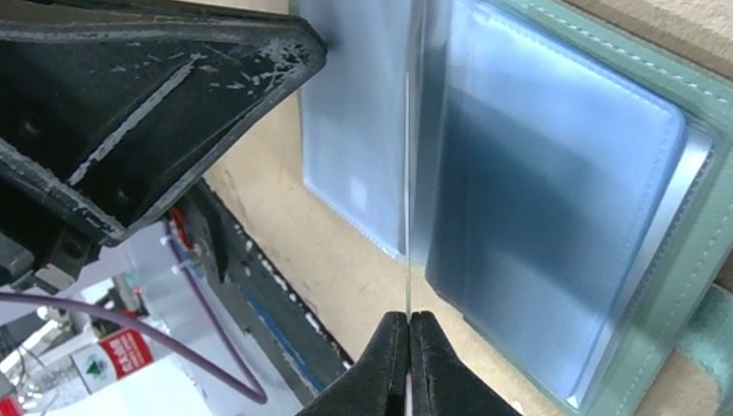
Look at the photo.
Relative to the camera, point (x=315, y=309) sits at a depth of 347 mm.
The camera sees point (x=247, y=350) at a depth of 510 mm.
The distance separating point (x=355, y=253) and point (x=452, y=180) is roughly 112 mm.
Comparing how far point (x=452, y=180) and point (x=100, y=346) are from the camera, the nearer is point (x=452, y=180).
